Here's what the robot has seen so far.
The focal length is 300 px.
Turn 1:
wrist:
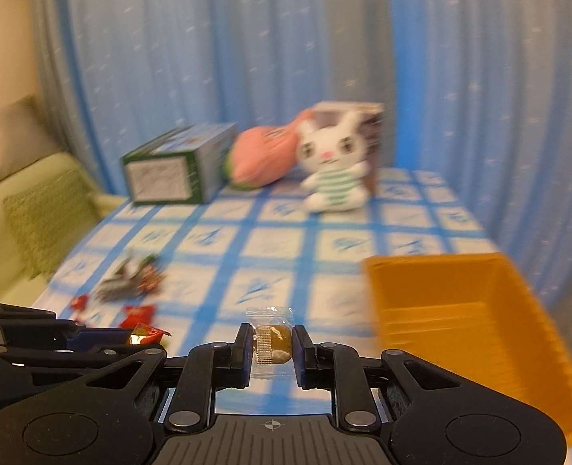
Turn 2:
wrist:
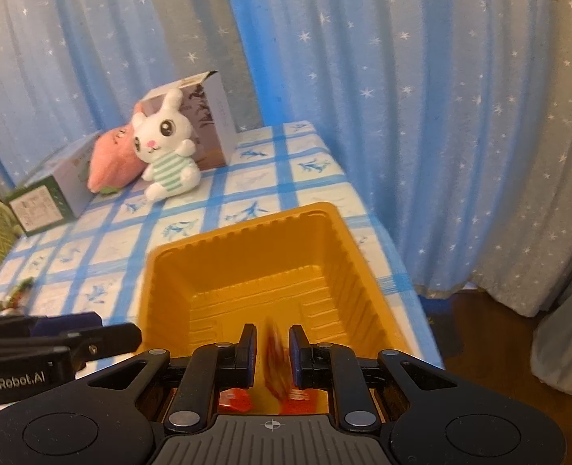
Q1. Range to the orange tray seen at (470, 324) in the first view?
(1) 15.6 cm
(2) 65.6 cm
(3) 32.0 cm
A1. 3

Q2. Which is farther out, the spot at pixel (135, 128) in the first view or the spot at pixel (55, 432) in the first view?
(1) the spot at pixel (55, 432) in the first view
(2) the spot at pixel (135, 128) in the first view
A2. 2

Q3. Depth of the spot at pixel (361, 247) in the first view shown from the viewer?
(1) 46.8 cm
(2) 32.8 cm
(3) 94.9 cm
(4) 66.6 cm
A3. 1

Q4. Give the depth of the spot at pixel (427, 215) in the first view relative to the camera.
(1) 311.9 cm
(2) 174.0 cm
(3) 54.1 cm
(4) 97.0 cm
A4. 3

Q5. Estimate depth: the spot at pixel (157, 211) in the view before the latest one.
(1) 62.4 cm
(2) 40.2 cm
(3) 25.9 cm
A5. 1

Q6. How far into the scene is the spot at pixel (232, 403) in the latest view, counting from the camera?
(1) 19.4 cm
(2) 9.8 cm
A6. 1

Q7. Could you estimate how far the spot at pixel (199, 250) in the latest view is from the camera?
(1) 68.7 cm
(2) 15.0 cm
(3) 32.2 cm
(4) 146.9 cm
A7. 3

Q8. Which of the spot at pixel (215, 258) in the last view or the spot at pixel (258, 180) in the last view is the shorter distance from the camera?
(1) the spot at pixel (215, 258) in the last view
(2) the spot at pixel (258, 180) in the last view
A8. 1

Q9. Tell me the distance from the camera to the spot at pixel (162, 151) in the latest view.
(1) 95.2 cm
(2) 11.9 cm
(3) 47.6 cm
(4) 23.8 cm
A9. 3

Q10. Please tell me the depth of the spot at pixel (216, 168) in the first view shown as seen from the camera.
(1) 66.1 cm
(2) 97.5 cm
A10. 1

